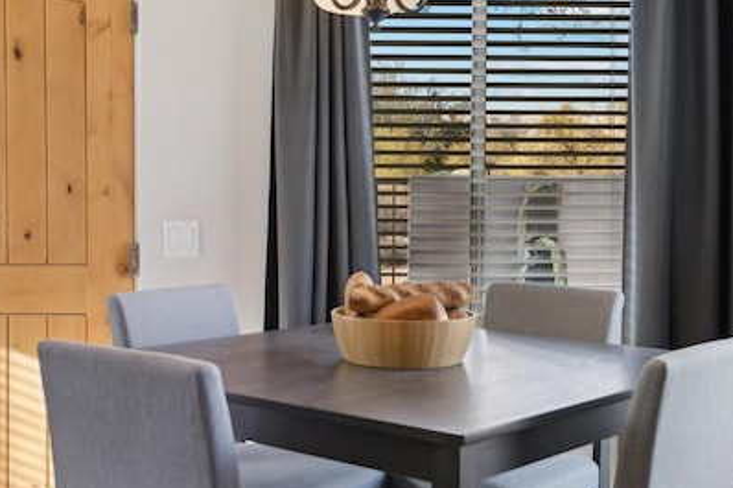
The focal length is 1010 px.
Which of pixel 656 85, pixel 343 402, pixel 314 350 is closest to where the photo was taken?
pixel 343 402

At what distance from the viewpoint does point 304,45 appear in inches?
124

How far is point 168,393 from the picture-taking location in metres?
1.66

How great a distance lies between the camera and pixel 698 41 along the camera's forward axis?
3.12 m

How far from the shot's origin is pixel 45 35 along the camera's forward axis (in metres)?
3.21

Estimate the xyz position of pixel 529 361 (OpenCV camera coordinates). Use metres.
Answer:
(0.36, 0.26, 2.23)

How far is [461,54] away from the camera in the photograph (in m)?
3.34

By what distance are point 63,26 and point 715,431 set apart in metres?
2.33

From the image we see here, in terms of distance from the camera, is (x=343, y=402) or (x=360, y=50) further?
(x=360, y=50)

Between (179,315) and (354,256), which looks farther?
(354,256)

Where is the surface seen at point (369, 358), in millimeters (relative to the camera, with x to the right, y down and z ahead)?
(6, 238, 2127)

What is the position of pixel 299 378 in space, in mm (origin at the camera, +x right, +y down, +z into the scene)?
(-133, 266, 2016)

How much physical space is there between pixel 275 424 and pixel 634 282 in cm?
164

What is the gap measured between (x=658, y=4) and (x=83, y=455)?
2.19 metres

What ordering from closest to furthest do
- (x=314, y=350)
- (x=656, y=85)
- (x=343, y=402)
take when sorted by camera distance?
(x=343, y=402)
(x=314, y=350)
(x=656, y=85)

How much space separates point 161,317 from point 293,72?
0.96 metres

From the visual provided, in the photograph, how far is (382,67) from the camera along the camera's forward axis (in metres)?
3.33

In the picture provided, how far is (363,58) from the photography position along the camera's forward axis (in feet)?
10.4

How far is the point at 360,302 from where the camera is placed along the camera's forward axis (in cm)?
214

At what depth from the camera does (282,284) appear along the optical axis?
3168mm

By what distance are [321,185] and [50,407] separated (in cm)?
147

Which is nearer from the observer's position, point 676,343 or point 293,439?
point 293,439

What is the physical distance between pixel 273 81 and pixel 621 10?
1.17 metres
